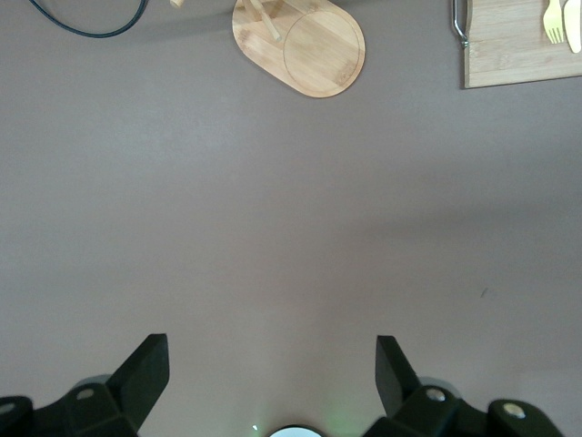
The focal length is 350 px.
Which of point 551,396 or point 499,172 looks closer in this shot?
point 499,172

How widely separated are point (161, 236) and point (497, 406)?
616mm

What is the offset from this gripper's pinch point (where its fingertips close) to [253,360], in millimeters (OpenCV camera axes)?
(-69, 206, 522)

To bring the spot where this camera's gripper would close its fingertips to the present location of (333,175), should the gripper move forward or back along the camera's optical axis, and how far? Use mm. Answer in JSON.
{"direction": "forward", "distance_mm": 442}

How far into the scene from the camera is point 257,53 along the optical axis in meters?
0.56

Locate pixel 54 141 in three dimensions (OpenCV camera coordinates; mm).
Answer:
(-416, -140, 606)

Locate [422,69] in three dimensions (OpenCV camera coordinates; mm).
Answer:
(207, -246, 566)

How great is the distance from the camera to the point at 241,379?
2.283 feet

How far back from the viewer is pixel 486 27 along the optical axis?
0.53 meters

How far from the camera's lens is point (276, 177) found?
60.9 cm

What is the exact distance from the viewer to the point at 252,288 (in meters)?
0.65

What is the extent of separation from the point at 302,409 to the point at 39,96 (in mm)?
748

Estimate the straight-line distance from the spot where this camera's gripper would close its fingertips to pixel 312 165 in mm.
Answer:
469

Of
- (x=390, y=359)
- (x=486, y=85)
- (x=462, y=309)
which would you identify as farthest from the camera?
(x=462, y=309)

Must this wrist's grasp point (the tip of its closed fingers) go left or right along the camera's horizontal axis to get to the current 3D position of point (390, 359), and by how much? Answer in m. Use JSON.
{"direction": "right", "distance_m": 0.045}

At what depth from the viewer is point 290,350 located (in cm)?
67.9

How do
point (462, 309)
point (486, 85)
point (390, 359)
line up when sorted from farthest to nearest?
point (462, 309) → point (486, 85) → point (390, 359)

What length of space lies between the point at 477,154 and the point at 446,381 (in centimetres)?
43.7

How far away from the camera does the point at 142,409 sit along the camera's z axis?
4.90 inches

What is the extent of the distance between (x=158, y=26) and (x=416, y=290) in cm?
63.1

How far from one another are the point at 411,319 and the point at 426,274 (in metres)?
0.09

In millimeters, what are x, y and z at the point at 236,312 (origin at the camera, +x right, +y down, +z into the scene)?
(-108, 170, 665)

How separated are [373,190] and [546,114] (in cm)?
30.6

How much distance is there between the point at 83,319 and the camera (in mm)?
678

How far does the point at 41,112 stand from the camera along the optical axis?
23.48 inches

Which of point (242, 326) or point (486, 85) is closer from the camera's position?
point (486, 85)
